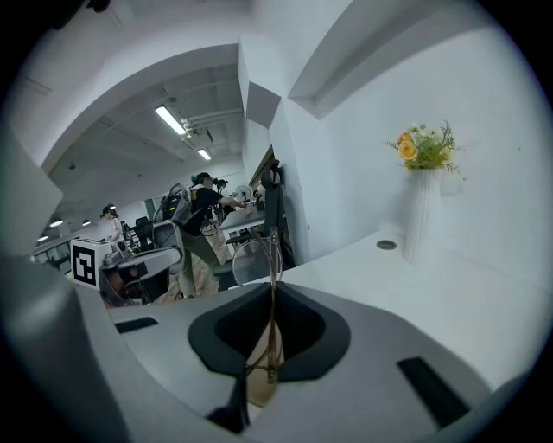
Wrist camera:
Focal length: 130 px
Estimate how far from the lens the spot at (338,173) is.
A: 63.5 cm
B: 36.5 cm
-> A: 63.5 cm
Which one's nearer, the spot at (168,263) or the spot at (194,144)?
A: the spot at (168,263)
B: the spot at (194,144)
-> A: the spot at (168,263)
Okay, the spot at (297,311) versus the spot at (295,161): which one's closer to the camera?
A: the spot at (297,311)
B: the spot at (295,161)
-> A: the spot at (297,311)
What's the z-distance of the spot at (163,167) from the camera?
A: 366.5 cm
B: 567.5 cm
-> A: 366.5 cm
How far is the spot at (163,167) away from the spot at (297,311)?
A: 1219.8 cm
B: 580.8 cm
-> B: 580.8 cm
